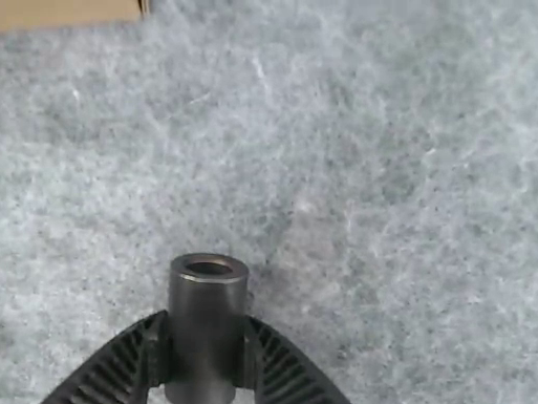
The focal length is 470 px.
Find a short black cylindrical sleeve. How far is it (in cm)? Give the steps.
Pixel: (209, 304)
Edge pixels: (169, 332), (244, 333)
Apparent size = √((244 - 169)² + (333 - 332)²) = 75 px
Real size ≈ 1.8 cm
Depth = focal length × real size / apparent size = 470 × 1.8 / 75 = 11.3 cm
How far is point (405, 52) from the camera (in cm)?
12.3
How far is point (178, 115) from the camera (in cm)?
12.3
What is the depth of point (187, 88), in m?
0.12
